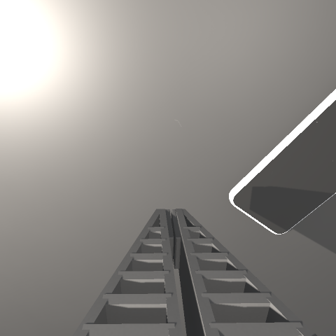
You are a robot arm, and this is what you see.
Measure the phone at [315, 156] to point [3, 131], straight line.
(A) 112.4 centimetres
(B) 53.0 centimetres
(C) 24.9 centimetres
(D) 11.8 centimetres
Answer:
C
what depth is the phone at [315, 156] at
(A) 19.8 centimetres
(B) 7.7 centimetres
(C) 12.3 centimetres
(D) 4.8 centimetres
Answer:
A
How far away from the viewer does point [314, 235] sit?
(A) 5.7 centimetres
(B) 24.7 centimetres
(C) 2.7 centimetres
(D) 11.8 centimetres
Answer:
B
